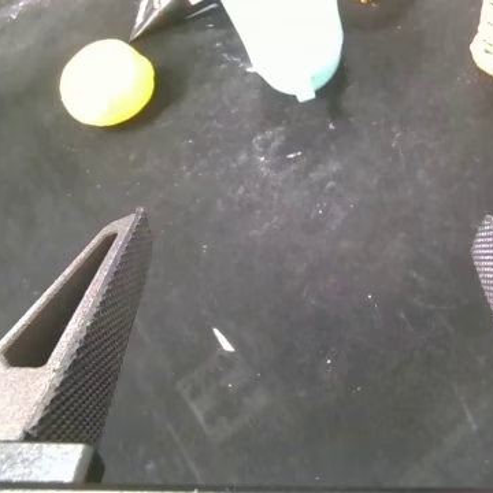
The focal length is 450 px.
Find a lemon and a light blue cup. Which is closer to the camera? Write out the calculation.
Lemon: pixel (107, 80), depth ≈ 37.6 cm
Light blue cup: pixel (289, 29), depth ≈ 30.3 cm
Comparison: 30.3 < 37.6
Answer: light blue cup
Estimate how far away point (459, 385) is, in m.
0.26
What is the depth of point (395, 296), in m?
0.29
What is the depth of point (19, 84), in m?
0.47
